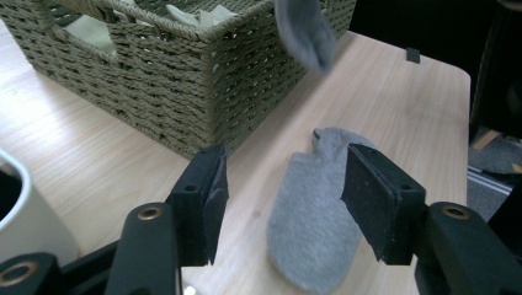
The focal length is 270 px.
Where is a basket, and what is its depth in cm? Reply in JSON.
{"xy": [192, 82], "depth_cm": 17.1}
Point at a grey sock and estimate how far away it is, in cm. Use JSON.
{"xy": [314, 235], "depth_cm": 19.8}
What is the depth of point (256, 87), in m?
0.229
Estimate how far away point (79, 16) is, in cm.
31.7
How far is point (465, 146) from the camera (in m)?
0.285
